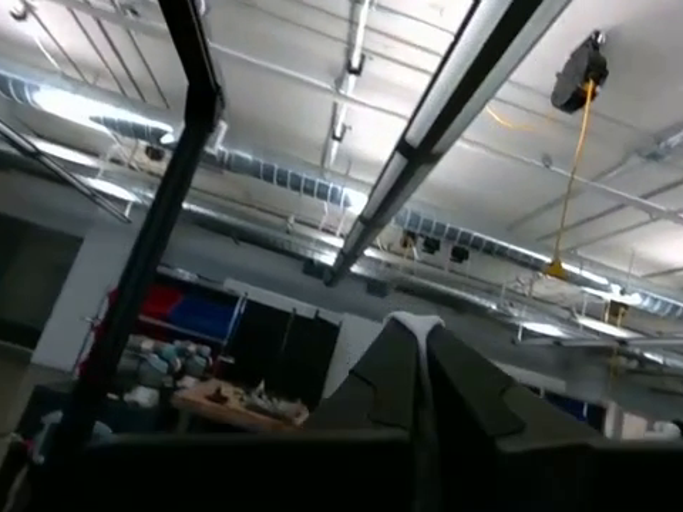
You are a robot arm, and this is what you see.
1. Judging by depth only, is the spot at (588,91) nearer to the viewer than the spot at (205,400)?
Yes.
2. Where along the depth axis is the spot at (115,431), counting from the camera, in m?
2.5 m.
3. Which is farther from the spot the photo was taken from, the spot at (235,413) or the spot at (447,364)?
The spot at (235,413).
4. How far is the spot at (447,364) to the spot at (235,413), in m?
2.8 m.
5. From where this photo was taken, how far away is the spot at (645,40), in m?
1.6 m.
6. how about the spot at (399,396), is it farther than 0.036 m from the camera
Yes.
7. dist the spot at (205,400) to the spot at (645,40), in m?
2.7 m.
